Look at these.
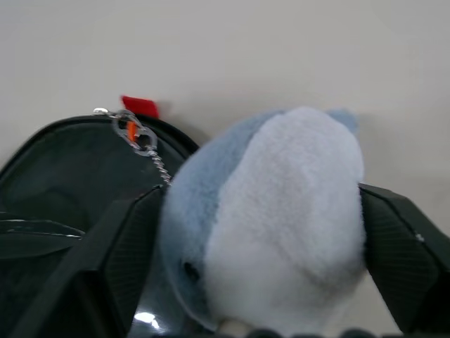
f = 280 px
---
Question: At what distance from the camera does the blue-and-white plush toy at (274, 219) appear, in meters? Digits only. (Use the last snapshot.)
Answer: 0.076

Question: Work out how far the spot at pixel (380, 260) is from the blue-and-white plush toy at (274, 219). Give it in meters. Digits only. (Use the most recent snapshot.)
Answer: 0.033

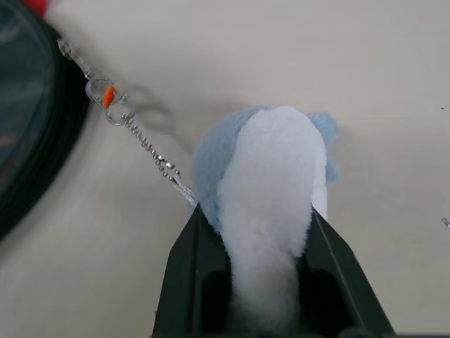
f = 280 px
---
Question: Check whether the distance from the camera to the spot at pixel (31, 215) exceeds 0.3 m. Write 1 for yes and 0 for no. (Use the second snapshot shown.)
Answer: 0

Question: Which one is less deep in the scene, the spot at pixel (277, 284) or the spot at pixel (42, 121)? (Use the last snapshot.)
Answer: spot at pixel (277, 284)

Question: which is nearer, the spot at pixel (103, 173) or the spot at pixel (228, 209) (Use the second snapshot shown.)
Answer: spot at pixel (228, 209)

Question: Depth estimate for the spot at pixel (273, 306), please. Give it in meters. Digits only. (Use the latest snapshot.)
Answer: 0.062

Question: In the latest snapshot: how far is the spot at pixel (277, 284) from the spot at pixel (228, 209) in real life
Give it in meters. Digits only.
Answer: 0.020

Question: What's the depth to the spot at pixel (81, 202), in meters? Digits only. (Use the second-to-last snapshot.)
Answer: 0.172

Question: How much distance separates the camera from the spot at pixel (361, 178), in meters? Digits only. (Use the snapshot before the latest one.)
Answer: 0.093

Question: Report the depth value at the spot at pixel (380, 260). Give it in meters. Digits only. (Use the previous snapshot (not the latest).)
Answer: 0.077

